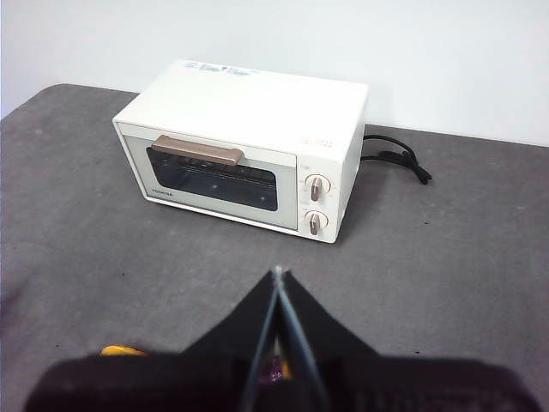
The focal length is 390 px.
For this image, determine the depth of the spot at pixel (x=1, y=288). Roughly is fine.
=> about 24 inches
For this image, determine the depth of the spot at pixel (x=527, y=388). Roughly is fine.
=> about 20 inches
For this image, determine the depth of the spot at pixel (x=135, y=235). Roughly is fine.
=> about 27 inches
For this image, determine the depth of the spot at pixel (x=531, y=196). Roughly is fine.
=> about 29 inches
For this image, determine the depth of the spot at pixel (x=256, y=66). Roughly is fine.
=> about 35 inches
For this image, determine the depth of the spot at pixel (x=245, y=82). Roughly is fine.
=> about 26 inches
